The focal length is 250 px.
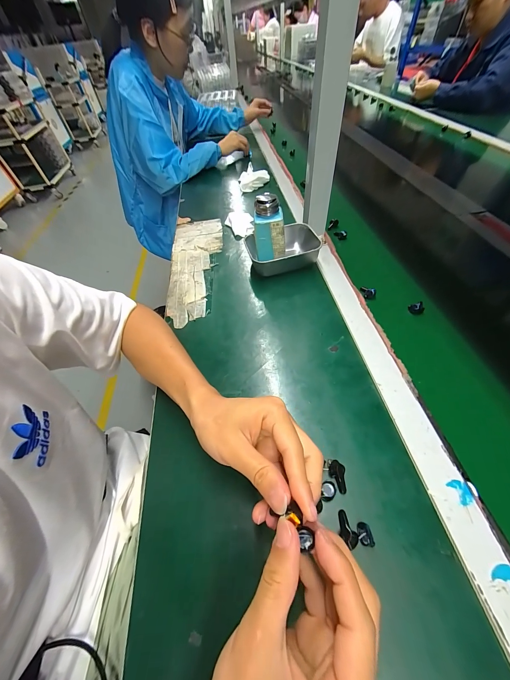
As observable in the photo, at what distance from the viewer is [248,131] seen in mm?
1157

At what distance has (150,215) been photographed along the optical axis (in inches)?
39.92

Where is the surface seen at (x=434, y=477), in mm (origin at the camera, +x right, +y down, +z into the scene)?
(188, 144, 263)

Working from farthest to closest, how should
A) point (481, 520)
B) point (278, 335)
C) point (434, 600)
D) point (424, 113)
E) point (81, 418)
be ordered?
point (424, 113) > point (278, 335) > point (81, 418) > point (481, 520) > point (434, 600)

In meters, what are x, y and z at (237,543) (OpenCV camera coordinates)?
(-0.018, 0.203, 0.251)

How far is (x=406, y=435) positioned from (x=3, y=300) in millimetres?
421

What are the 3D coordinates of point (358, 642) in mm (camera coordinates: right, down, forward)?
(51, 151, 125)

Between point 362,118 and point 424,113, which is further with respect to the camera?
point 362,118

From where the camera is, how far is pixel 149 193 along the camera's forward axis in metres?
0.954

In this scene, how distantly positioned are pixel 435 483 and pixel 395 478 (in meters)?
0.039

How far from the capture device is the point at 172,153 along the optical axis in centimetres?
81.5

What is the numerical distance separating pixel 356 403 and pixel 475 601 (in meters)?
0.182

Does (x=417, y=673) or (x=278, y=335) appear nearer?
(x=417, y=673)

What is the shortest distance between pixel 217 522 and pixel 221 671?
128mm

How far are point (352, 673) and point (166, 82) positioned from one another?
4.388ft

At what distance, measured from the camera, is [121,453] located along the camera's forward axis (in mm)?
451

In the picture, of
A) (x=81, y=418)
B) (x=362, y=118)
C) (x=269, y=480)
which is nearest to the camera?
(x=269, y=480)

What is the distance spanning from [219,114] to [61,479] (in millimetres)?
1380

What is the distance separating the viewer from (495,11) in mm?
1037

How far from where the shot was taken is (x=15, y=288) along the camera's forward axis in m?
0.227

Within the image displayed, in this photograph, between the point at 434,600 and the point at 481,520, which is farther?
the point at 481,520

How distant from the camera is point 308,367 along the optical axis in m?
0.356

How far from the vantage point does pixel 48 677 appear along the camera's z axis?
306mm
